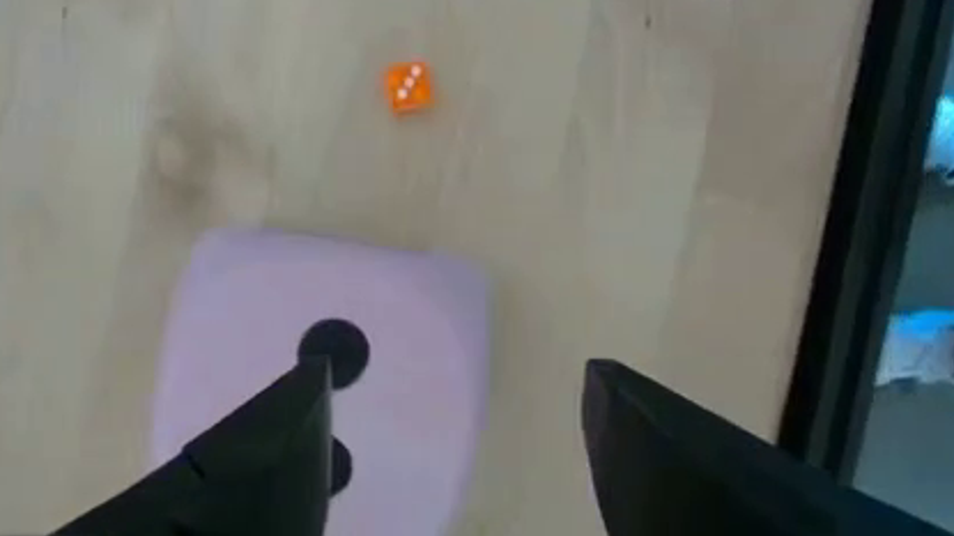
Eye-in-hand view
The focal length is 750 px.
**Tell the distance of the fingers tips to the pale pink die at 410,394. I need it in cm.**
16.5

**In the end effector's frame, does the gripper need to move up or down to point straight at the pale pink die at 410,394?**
down

